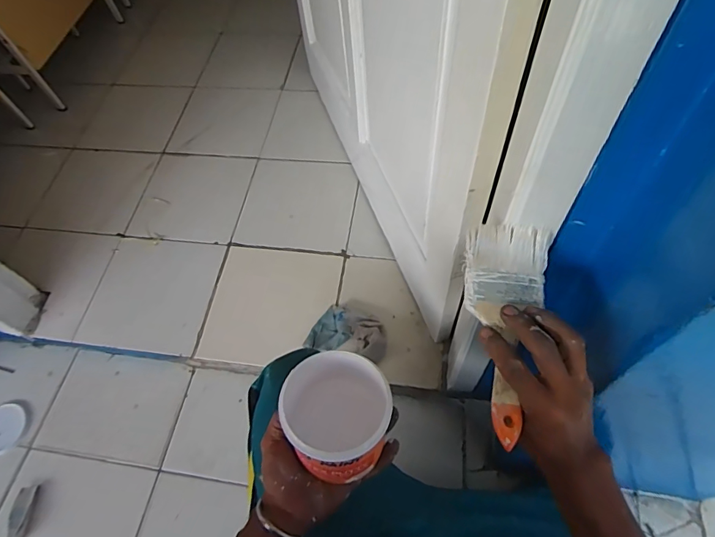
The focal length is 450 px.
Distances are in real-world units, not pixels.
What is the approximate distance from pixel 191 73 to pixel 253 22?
0.344 meters

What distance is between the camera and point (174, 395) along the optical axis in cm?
101.3

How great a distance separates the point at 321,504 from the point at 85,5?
6.355 feet

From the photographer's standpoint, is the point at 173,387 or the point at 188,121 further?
the point at 188,121

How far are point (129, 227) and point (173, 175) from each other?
202 millimetres

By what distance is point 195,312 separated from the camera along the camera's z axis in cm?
107.4

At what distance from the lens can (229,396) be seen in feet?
3.265

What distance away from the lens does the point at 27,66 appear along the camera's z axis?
1.415 m

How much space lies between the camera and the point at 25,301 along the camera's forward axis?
1105 millimetres

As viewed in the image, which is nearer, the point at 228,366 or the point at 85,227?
the point at 228,366

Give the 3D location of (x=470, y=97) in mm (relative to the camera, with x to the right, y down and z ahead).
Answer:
(116, -176, 467)

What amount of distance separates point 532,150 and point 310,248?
2.741 ft

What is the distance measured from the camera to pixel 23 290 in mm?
1093

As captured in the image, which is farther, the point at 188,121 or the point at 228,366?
the point at 188,121

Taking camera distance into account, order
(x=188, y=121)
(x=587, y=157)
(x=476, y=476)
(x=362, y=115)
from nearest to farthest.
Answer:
(x=587, y=157), (x=476, y=476), (x=362, y=115), (x=188, y=121)

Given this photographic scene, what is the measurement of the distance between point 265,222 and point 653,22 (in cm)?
102.7

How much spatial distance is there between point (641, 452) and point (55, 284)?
1.425m

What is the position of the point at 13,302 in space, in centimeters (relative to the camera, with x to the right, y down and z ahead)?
(-85.6, 8.4, 108.5)

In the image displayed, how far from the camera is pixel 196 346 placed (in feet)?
3.399

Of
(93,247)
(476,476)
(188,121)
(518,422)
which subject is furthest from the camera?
(188,121)

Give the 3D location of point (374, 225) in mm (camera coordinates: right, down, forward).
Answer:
(44, -111, 1169)

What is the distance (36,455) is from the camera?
38.86 inches

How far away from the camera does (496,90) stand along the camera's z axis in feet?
1.429
